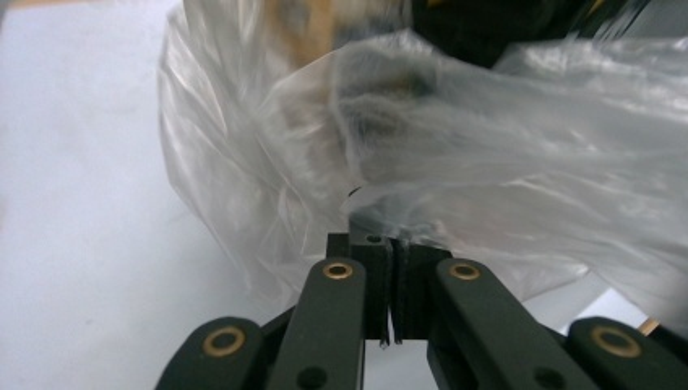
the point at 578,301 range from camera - 6.6 inches.
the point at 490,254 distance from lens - 5.1 inches.
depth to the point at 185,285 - 6.5 inches.
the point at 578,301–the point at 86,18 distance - 18.0 inches.
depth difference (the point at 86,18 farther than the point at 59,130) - 4.1 inches.
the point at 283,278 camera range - 6.5 inches.
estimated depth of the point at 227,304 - 6.3 inches.
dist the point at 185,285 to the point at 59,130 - 6.3 inches.
